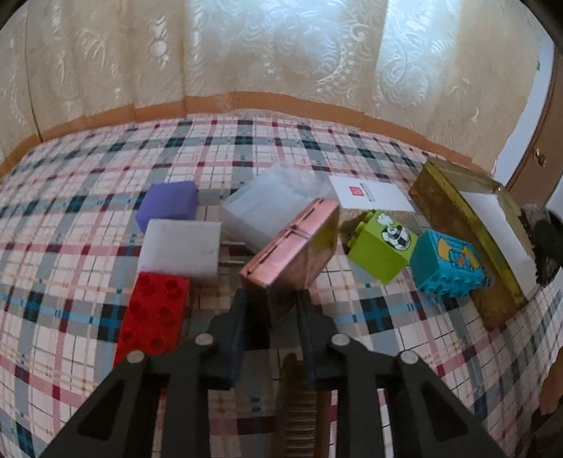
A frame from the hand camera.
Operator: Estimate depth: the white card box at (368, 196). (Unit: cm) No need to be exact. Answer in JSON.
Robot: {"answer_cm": 18}
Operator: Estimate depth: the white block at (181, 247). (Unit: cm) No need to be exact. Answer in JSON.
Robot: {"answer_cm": 12}
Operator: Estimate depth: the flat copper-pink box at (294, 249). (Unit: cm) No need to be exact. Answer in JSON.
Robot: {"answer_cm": 11}
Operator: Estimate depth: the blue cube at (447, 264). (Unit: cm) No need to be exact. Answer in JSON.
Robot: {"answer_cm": 14}
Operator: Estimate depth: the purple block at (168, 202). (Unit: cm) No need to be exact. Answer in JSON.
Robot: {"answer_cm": 14}
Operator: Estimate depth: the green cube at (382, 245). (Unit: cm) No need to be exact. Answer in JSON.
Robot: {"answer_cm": 14}
